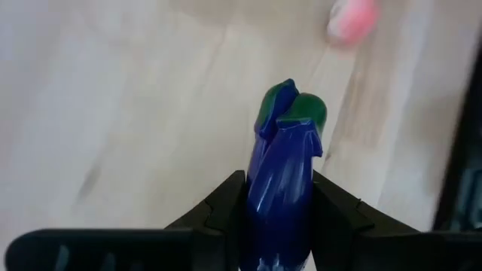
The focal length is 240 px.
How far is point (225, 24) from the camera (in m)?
0.161
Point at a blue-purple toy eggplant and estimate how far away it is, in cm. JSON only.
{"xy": [276, 245], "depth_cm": 7.7}
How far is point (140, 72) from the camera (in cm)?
15.1
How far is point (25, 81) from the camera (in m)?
0.141
